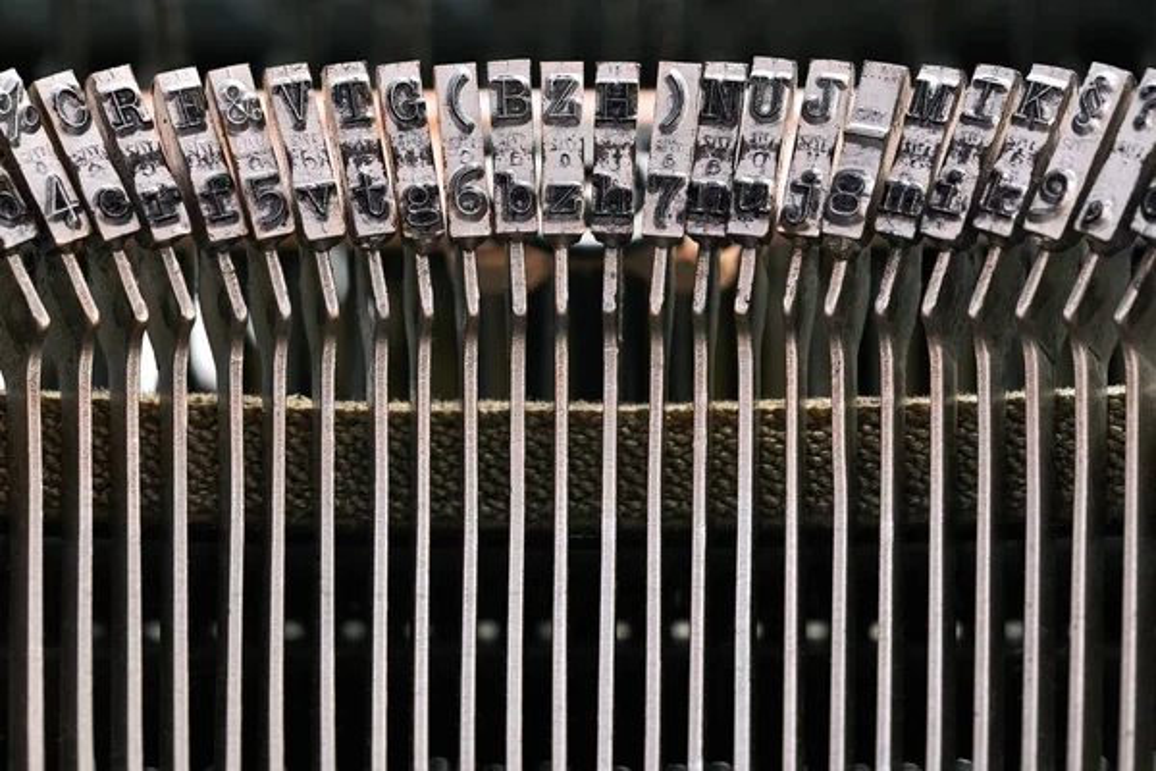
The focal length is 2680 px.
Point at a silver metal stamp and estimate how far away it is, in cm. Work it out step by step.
Pixel: (411, 153)
Edges: (397, 64), (428, 247)
Apparent span = √((428 − 397)² + (247 − 64)²) = 186 px
Real span ≈ 1.2 cm
Depth = focal length × real span ÷ apparent span = 2680 × 1.2 ÷ 186 = 17.3 cm
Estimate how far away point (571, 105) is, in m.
0.173
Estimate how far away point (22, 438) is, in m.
0.177
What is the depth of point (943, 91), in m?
0.172
